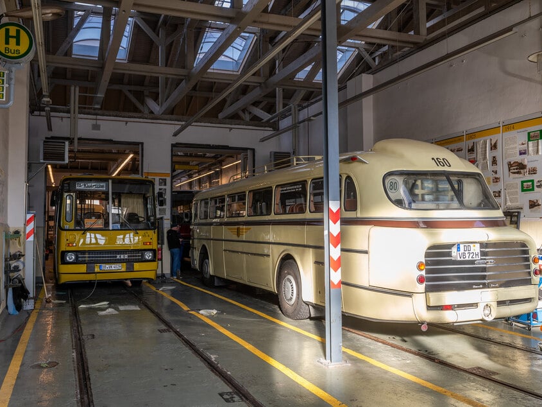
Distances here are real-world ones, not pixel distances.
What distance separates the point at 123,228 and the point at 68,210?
1.31 metres

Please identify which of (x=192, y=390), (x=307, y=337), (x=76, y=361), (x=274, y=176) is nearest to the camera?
(x=192, y=390)

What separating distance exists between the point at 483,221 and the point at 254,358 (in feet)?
11.9

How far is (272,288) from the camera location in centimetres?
959

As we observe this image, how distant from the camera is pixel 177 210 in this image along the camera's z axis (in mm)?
23702

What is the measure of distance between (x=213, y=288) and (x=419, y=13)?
850 centimetres

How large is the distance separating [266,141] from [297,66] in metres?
5.82

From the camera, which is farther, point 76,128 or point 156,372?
point 76,128

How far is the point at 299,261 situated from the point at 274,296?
342 cm

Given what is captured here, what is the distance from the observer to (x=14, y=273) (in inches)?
377

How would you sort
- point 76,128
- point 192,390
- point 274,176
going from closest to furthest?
point 192,390 < point 274,176 < point 76,128

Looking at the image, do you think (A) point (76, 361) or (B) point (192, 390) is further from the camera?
(A) point (76, 361)

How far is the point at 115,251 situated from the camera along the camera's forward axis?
38.2 feet

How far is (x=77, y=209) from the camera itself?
1163cm

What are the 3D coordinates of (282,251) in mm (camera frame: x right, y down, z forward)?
(207, 874, 9124)

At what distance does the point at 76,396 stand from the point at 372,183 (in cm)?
454

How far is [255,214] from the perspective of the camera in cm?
1033

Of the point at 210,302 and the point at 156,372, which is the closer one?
the point at 156,372

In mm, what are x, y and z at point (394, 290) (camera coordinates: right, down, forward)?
(1568, 1102, 6444)

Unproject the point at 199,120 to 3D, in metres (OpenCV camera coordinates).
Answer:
(-2.50, -2.89, 17.53)

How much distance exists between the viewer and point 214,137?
1810cm

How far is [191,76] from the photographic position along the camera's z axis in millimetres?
13322

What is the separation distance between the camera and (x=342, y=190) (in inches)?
298
